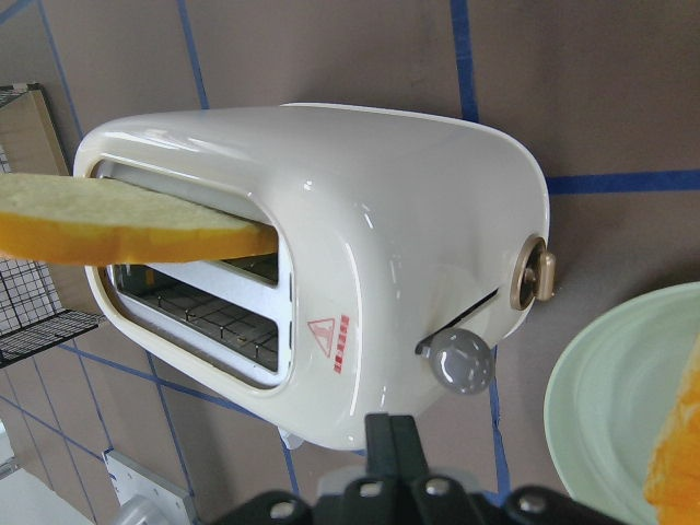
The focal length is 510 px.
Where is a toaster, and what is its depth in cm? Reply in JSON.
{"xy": [409, 218], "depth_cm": 18.7}
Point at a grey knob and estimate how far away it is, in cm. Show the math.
Location: (461, 358)
Edge pixels: (446, 330), (477, 391)
Size in the image = √((477 − 446)² + (391 − 330)²) = 68 px
Actual size ≈ 2.3 cm
Distance = focal length × actual size ÷ size in the image = 510 × 2.3 ÷ 68 = 17.2 cm
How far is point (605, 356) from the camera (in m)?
0.290
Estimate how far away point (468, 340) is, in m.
0.176
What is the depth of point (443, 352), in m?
0.179
